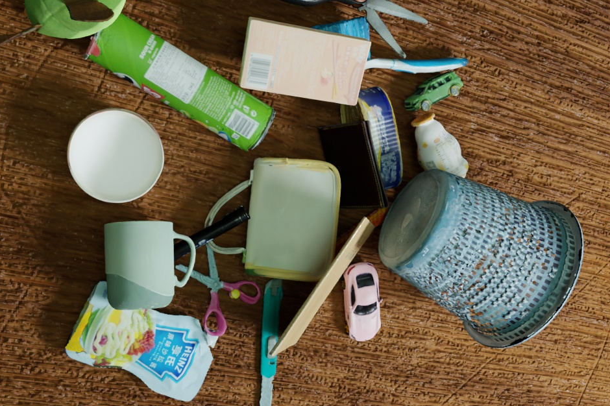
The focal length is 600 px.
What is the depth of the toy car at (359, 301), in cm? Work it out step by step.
Edge pixels: (359, 262), (364, 341)
True span ≈ 11.8 cm
Span in pixels = √((364 - 359)² + (341 - 262)²) = 79 px
Depth = focal length · true span / span in pixels = 600 · 11.8 / 79 = 89.6 cm
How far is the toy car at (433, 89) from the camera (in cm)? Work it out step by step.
Edge pixels: (404, 107), (460, 78)
True span ≈ 9.2 cm
Span in pixels = √((460 - 404)² + (107 - 78)²) = 63 px
Depth = focal length · true span / span in pixels = 600 · 9.2 / 63 = 87.6 cm
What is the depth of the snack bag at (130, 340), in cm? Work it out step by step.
Edge pixels: (78, 316), (209, 369)
True span ≈ 18.7 cm
Span in pixels = √((209 - 78)² + (369 - 316)²) = 141 px
Depth = focal length · true span / span in pixels = 600 · 18.7 / 141 = 79.6 cm
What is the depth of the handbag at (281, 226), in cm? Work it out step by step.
Edge pixels: (205, 219), (338, 219)
True span ≈ 18.3 cm
Span in pixels = 338 - 205 = 133 px
Depth = focal length · true span / span in pixels = 600 · 18.3 / 133 = 82.6 cm
